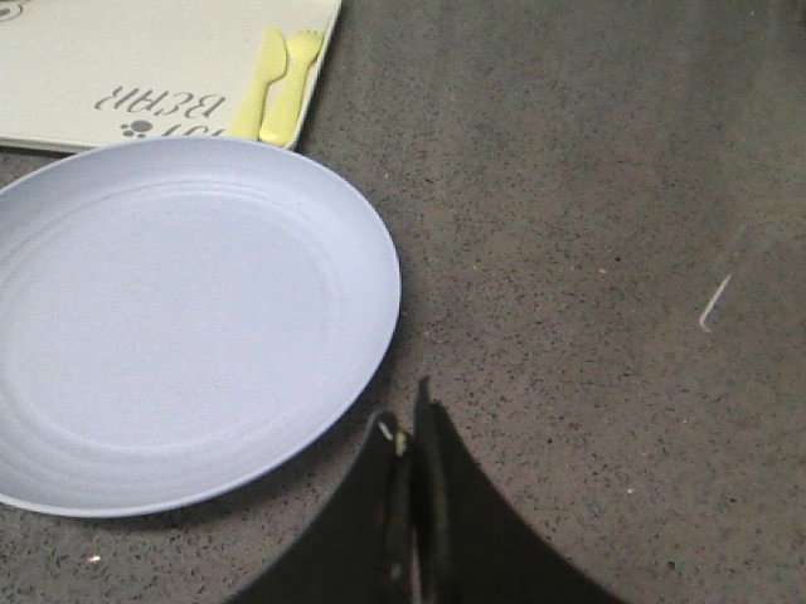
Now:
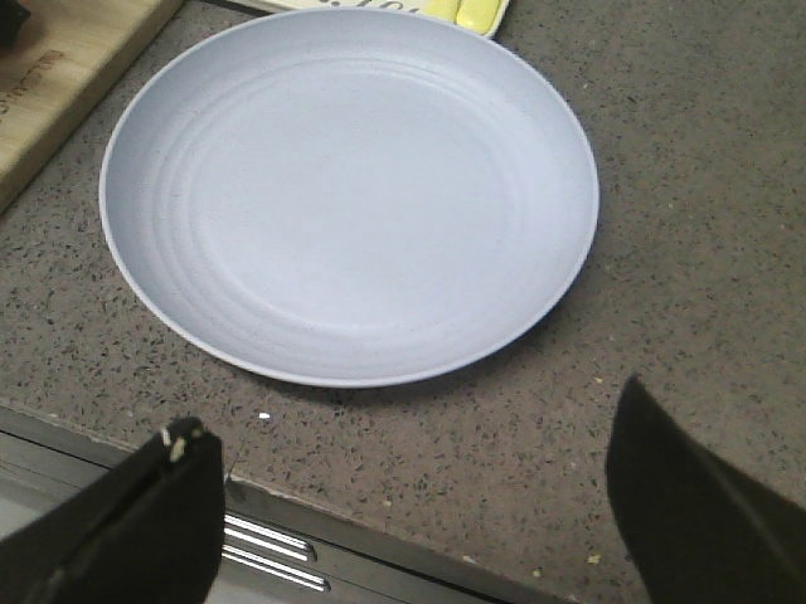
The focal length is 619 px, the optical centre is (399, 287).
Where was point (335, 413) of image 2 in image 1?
[170, 538]
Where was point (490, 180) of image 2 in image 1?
[307, 274]
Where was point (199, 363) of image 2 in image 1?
[17, 518]
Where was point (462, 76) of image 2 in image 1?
[268, 184]
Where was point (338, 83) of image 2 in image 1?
[149, 209]
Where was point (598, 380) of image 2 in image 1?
hidden
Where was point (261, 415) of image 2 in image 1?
[90, 559]
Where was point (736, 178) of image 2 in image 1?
[527, 233]
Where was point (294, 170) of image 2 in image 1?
[109, 299]
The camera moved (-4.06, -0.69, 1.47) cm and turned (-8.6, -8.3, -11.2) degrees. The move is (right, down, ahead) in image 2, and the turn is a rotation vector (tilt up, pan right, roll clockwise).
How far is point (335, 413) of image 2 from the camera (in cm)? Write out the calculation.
Same point in image 1: (170, 538)
Lens distortion: small
With the camera's turn undone = (170, 538) rotated by (8.6, 8.3, 11.2) degrees = (243, 391)
Disparity in x = 243 - 335 = -92 px
Pixels from centre = 243 - 399 = -156 px
Depth = (focal length * move right - pixels from centre * move ahead) / disparity = (619 * (-4.06) - (-156) * 1.47) / (-92) = (-2513.14 - (-229.32)) / (-92) = -2283.82 / (-92) = 24.8 cm
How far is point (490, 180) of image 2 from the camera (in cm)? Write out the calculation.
Same point in image 1: (307, 274)
Lens distortion: small
With the camera's turn undone = (307, 274) rotated by (8.6, 8.3, 11.2) degrees = (410, 172)
Disparity in x = 410 - 490 = -80 px
Pixels from centre = 410 - 399 = 11 px
Depth = (focal length * move right - pixels from centre * move ahead) / disparity = (619 * (-4.06) - 11 * 1.47) / (-80) = (-2513.14 - 16.17) / (-80) = -2529.31 / (-80) = 31.6 cm
